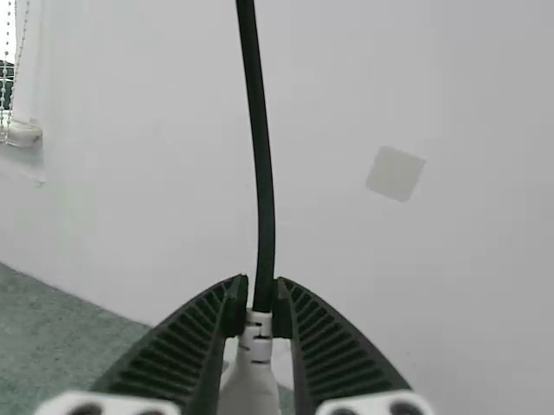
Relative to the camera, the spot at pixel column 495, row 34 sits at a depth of 40.8 centimeters.
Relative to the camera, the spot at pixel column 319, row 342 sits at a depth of 9.7 centimeters.
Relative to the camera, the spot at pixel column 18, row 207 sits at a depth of 68.1 centimeters.
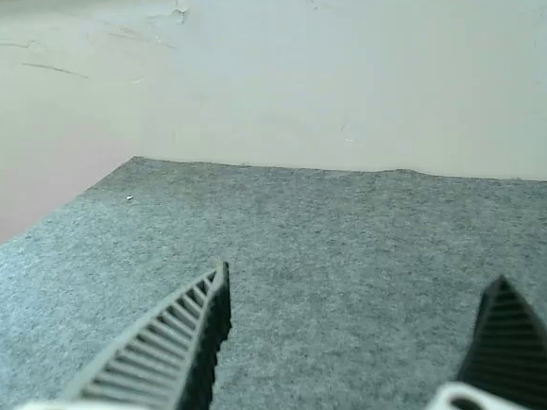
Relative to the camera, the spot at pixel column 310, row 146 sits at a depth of 49.5 centimeters.
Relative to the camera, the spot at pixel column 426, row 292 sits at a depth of 30.6 centimeters.
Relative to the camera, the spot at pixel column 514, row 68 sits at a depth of 37.9 centimeters.
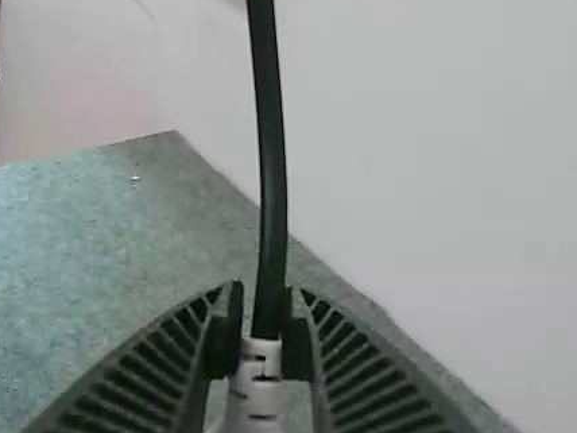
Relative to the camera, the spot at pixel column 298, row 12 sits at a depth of 60.7 centimeters.
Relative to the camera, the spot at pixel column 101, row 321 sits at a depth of 54.5 centimeters.
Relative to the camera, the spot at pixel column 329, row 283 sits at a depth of 64.7 centimeters.
